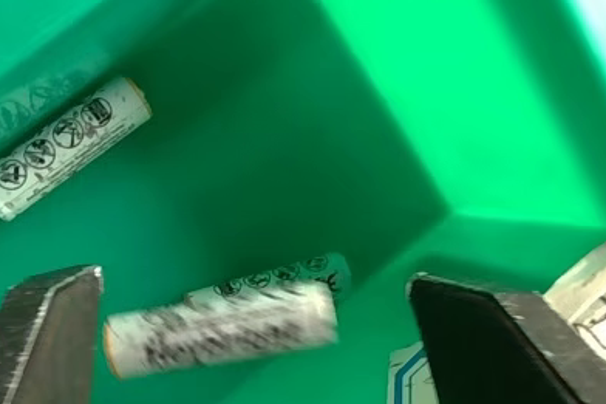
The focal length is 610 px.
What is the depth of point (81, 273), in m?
0.093
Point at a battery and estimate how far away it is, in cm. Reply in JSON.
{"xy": [95, 124], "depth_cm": 18.0}
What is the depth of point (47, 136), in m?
0.179
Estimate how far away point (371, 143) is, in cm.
21.6
